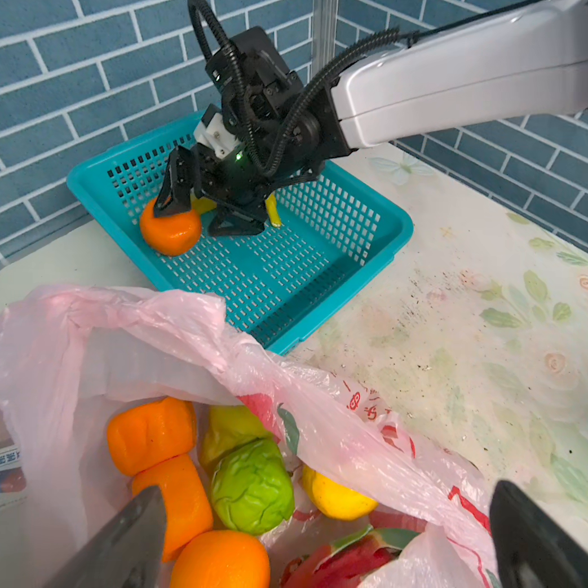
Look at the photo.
**How far ahead, along the approach direction, is the dragon fruit @ (348, 561) from the gripper fingers in inches? Return JSON.**
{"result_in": 3.9}

**How far in the gripper's pointing direction does the green fruit @ (252, 485) lie beyond the fingertips in inches? Return JSON.**
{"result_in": 5.7}

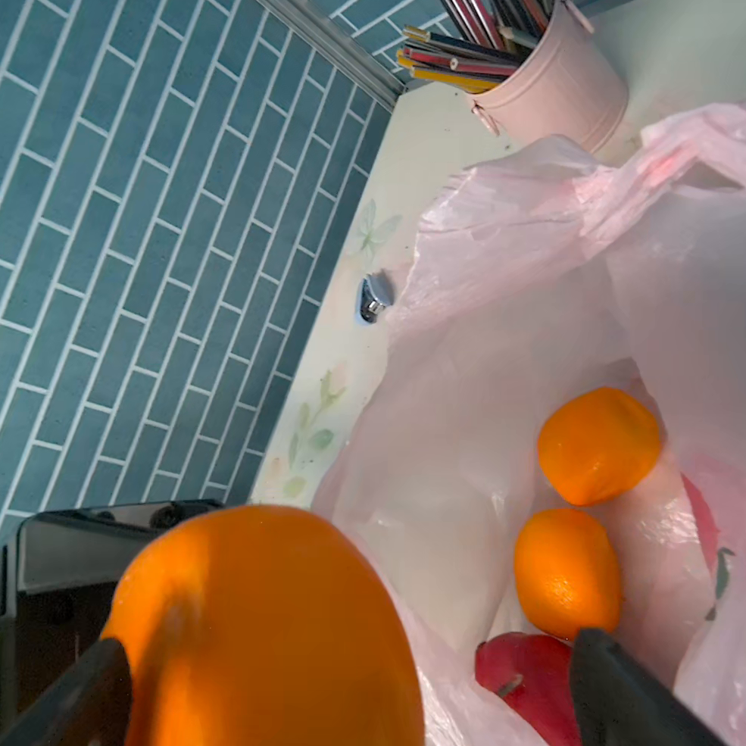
**How far ahead, along the approach direction, is the red fruit @ (522, 666) from the gripper fingers in inches? Return JSON.**
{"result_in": 5.0}

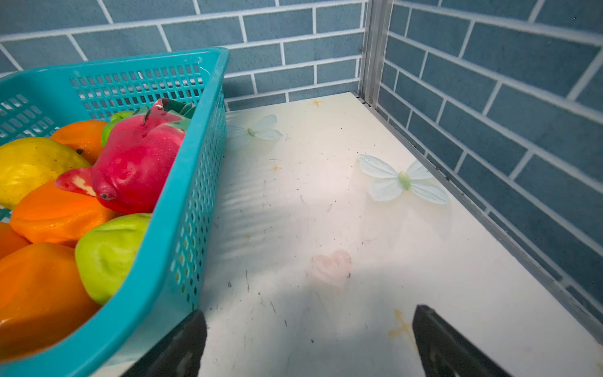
**How far ahead, along the approach direction, is the fruit @ (130, 170) from the gripper fingers in inches? Return JSON.**
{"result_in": 3.6}

